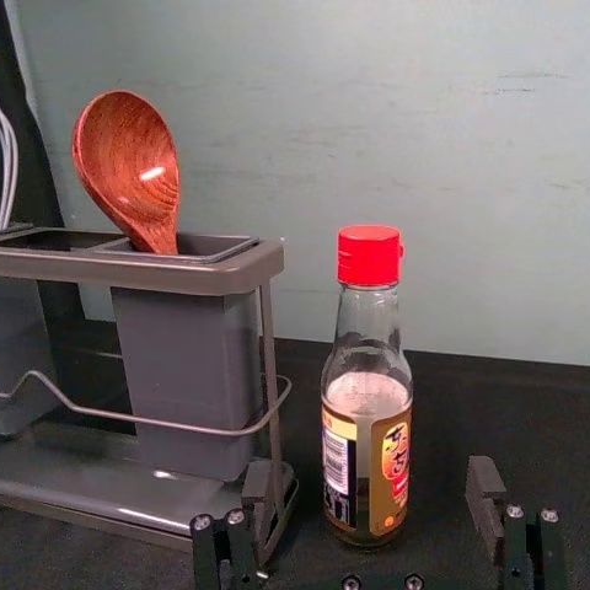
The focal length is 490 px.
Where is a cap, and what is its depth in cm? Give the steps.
Pixel: (369, 248)
Edges: (338, 255), (402, 255)
Apparent size = 402 - 338 = 64 px
Real size ≈ 2.8 cm
Distance = focal length * real size / apparent size = 490 * 2.8 / 64 = 21.4 cm
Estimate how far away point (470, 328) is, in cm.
79.3
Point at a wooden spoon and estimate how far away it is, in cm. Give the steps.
Pixel: (123, 141)
Edges: (120, 89), (131, 243)
Apparent size = sqrt((131 - 120)^2 + (243 - 89)^2) = 154 px
Real size ≈ 7.4 cm
Distance = focal length * real size / apparent size = 490 * 7.4 / 154 = 23.5 cm
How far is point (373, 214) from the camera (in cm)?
76.6
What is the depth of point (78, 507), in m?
0.282
